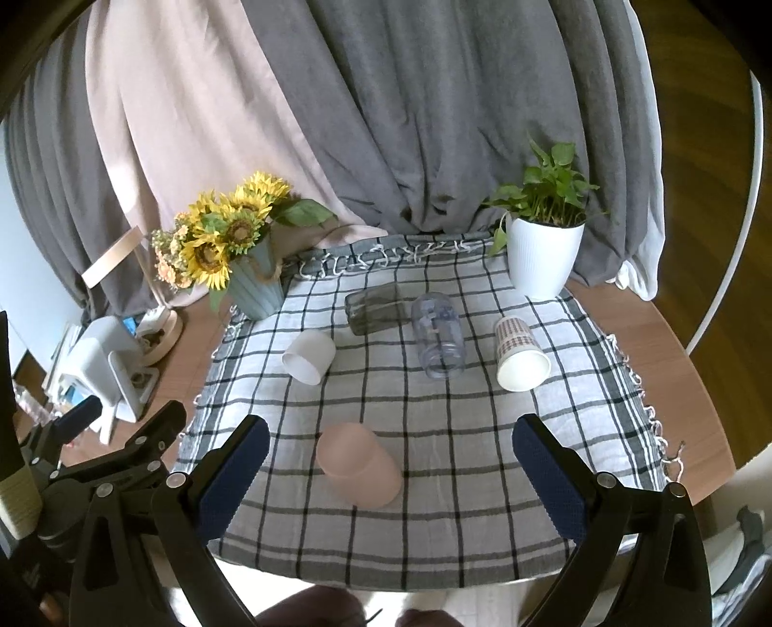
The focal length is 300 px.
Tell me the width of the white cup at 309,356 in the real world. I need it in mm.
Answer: 66 millimeters.
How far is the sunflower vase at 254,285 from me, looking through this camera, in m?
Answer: 0.514 meters.
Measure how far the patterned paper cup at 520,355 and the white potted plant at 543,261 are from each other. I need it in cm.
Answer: 19.2 centimeters.
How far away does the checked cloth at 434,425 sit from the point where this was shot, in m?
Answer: 0.364 meters.
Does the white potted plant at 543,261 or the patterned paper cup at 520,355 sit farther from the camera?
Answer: The white potted plant.
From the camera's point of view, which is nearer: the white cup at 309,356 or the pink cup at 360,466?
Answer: The pink cup.
